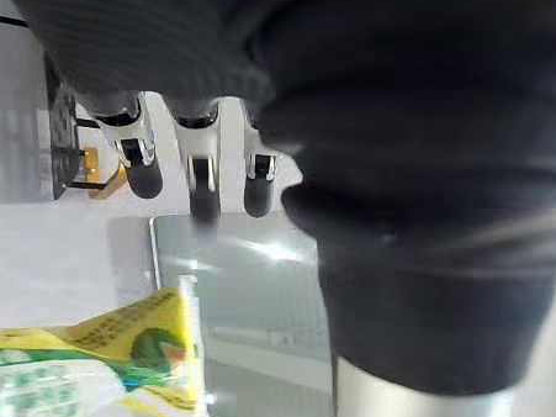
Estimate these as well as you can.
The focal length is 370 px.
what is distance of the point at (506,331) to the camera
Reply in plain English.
The camera is separated from the point at (506,331) by 0.065 metres.

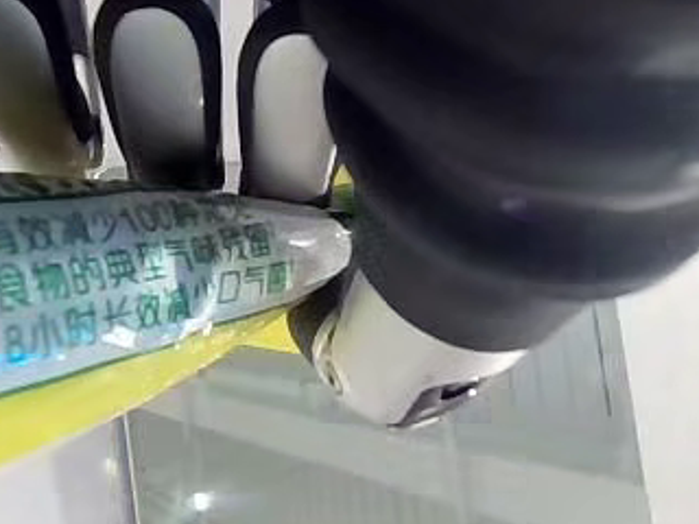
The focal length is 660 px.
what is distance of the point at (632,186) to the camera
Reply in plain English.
The camera is separated from the point at (632,186) by 0.074 metres.

